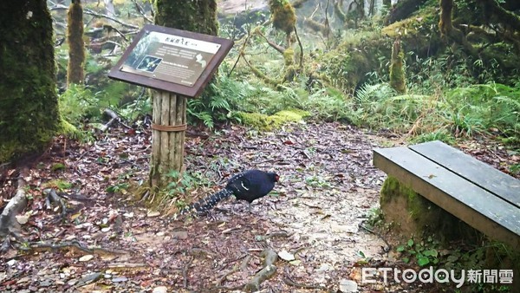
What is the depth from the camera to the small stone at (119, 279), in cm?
316.8
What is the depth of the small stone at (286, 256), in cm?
334.4
